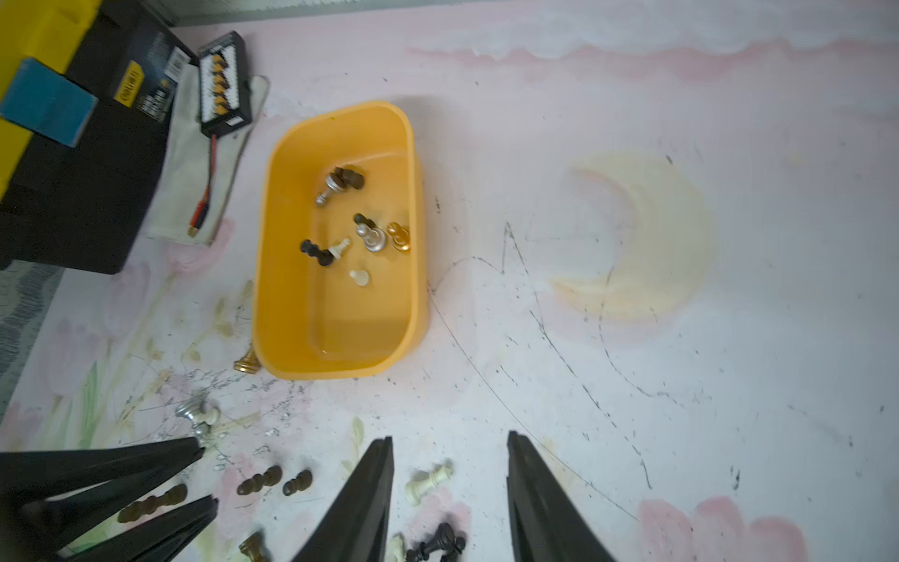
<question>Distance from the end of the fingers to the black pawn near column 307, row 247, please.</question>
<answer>about 27.6 centimeters</answer>
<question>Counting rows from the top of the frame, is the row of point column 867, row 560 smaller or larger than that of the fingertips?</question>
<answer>larger</answer>
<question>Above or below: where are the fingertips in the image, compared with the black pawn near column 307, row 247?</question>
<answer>below</answer>
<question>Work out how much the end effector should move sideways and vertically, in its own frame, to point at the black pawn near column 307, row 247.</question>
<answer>left 14.2 centimeters, down 3.2 centimeters</answer>
